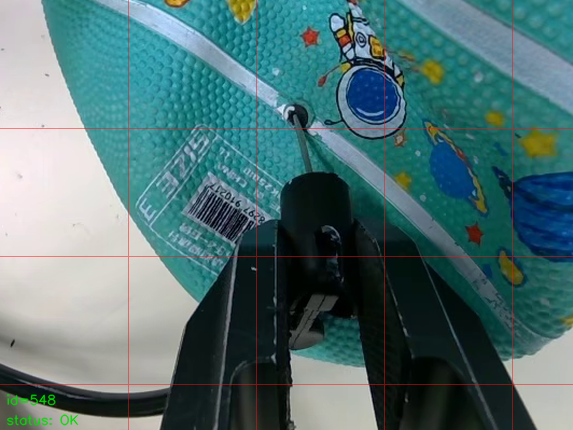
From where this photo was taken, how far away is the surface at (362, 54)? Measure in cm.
Roughly 10 cm from the viewpoint.
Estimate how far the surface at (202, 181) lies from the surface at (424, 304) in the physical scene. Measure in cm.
roughly 7 cm
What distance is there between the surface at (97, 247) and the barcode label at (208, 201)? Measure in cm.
Around 9 cm, point to point.
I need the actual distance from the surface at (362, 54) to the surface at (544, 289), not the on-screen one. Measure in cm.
About 7 cm apart.
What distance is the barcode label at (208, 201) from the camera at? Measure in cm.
The barcode label at (208, 201) sits about 12 cm away.
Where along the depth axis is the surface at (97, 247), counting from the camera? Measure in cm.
That's 18 cm.
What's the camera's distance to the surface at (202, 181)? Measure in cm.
The camera is 12 cm from the surface at (202, 181).
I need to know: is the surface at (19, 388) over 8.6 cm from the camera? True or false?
True
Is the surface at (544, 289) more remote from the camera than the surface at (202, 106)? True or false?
False
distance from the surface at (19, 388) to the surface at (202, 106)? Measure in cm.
12 cm
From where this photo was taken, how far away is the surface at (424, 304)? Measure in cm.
It's 7 cm away.
